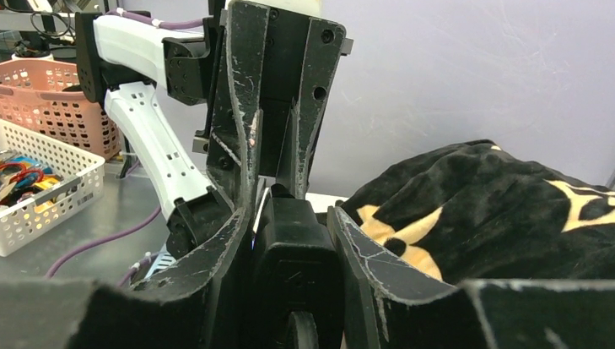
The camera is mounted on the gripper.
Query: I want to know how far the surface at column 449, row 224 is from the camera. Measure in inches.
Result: The depth is 18.7 inches.
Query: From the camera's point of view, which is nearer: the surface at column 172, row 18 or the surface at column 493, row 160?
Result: The surface at column 493, row 160 is closer to the camera.
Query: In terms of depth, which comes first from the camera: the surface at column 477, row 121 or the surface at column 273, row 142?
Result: Closer: the surface at column 273, row 142
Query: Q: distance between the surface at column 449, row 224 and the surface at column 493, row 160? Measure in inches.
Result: Roughly 5.4 inches in a straight line.
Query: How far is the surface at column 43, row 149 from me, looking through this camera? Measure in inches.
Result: The depth is 27.6 inches.
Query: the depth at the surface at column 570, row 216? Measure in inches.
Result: About 17.0 inches.
